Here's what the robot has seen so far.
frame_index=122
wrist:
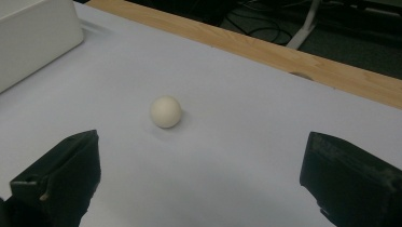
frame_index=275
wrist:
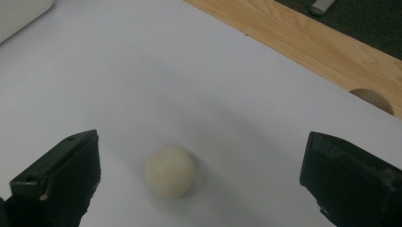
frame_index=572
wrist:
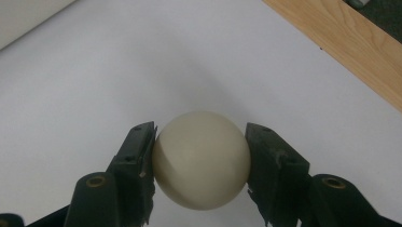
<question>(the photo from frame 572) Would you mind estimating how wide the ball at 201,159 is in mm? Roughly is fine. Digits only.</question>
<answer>36</answer>
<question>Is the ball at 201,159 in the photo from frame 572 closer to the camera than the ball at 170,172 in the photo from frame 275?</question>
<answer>Yes</answer>
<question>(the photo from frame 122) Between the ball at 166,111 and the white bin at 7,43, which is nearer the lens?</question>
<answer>ball</answer>
